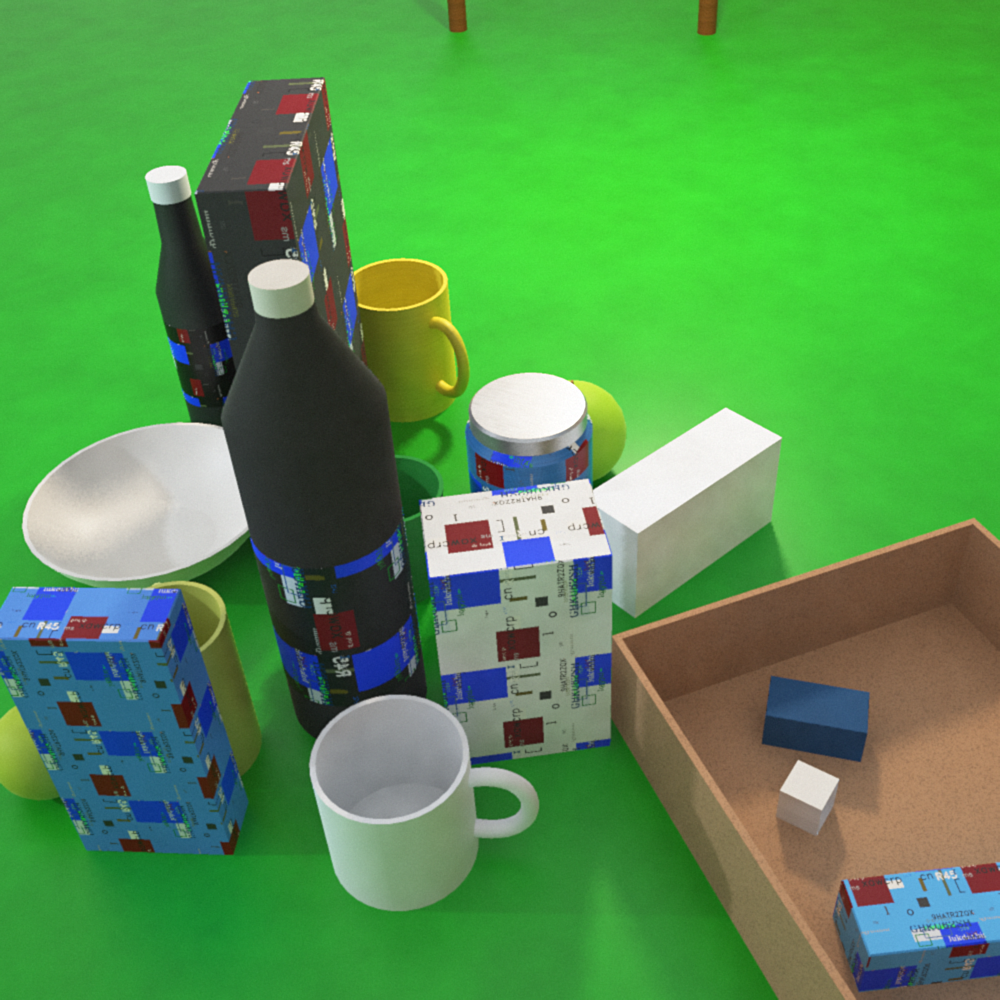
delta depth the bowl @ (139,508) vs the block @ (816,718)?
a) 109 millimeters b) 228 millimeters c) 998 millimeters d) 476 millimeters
b)
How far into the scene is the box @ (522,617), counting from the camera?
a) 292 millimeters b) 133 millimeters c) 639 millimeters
c)
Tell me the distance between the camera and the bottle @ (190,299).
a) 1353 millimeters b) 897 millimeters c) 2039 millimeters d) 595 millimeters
b)
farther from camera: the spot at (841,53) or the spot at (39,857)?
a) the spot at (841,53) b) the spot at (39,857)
a)
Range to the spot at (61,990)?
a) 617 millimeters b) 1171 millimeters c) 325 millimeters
a)
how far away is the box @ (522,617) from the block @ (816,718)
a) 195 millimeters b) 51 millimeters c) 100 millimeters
a)
